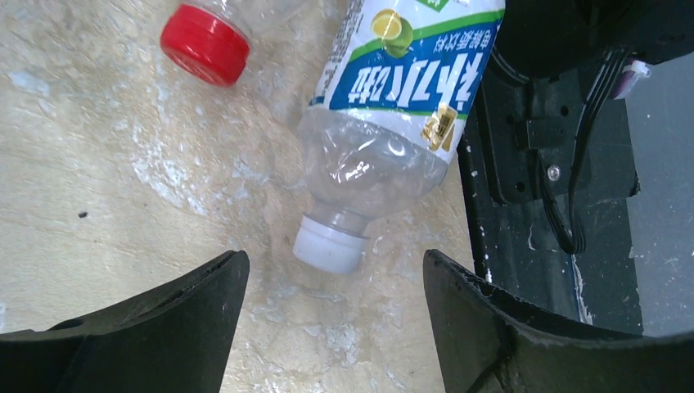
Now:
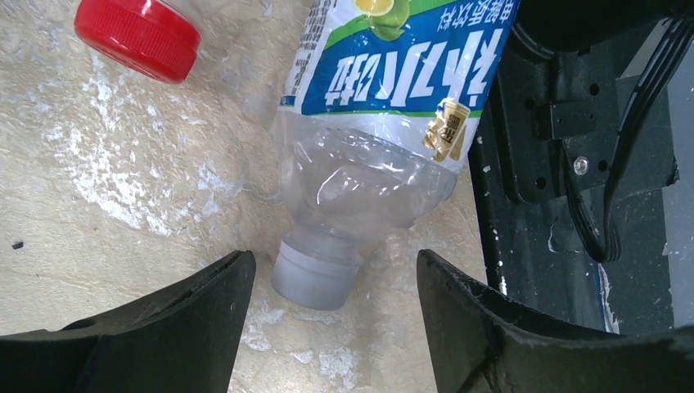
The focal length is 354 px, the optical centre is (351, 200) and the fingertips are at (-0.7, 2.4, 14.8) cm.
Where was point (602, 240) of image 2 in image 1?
[570, 233]
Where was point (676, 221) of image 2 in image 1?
[640, 228]
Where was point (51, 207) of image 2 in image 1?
[112, 185]
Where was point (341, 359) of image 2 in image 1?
[345, 334]
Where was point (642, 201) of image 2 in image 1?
[610, 209]
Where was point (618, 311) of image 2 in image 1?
[591, 306]
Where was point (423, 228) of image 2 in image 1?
[419, 222]
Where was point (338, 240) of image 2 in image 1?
[352, 215]
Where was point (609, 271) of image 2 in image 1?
[582, 268]
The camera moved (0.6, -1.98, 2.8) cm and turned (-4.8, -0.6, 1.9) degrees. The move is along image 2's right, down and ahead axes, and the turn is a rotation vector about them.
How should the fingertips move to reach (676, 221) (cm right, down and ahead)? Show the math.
Match in image 1: (640, 228)
Lens distortion: small
Without the rotation = (640, 228) rotated by (4.8, 0.6, -1.9) degrees = (646, 189)
Disparity in y = 189 - 221 = -32 px
Pixels from centre = 189 - 200 = -11 px
Depth = (focal length * move down - pixels from centre * move ahead) / disparity = (354 * (-1.98) - (-11) * 2.8) / (-32) = (-700.92 - (-30.8)) / (-32) = -670.12 / (-32) = 20.9 cm
Right of the camera ≈ 19.5 cm
Down from the camera ≈ 1.3 cm
From the fingertips = (right, down, depth) - fingertips = (19.5, 1.3, 20.9) - (-0.7, 2.4, 14.8) = (20.2, -1.1, 6.1) cm
Is that point where the fingertips would close? no
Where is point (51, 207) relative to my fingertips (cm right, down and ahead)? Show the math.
Match in image 1: (112, 185)
Lens distortion: small
Without the rotation = (112, 185) rotated by (4.8, 0.6, -1.9) degrees = (115, 163)
Disparity in x = 115 - 51 = 64 px
Pixels from centre = 115 - 351 = -236 px
Depth = (focal length * move right - pixels from centre * move ahead) / disparity = (354 * 0.6 - (-236) * 2.8) / 64 = (212.4 - (-660.8)) / 64 = 873.2 / 64 = 13.6 cm
Right of the camera ≈ -11.7 cm
Down from the camera ≈ 0.3 cm
From the fingertips = (right, down, depth) - fingertips = (-11.7, 0.3, 13.6) - (-0.7, 2.4, 14.8) = (-11.0, -2.1, -1.2) cm
Is that point where the fingertips would close? no
